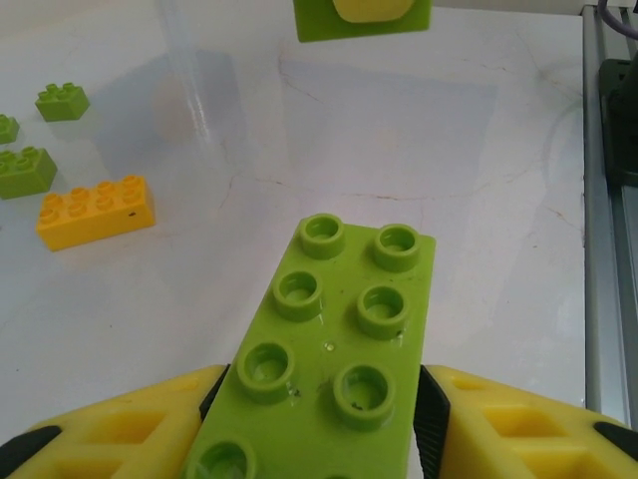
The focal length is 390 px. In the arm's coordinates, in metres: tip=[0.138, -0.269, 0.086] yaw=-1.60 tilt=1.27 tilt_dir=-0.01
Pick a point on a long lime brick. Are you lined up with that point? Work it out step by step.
Long lime brick: at (333, 339)
Where the gripper would land if lowered straight down: (326, 384)
Offset right in the image: about 0.003 m
Offset up in the image: about -0.008 m (measured parallel to the ground, though from here the point appears above the landing spot)
Image right, in the arm's axes = (cos(yaw), sin(yaw)) = (cos(-1.60), sin(-1.60)) = (-0.029, -1.000)
Image up, in the arm's axes = (-sin(yaw), cos(yaw)) = (1.000, -0.029)
Move = offset right * image right + offset up * image up = 0.003 * (-0.029, -1.000) + (-0.008) * (1.000, -0.029) = (-0.008, -0.003) m
New position = tip + move = (0.138, -0.269) + (-0.008, -0.003) = (0.130, -0.272) m
Length of the move = sqrt((-0.008)^2 + (-0.003)^2) = 0.009 m
Lined up (within 0.02 m)? 0.009 < 0.02, so yes
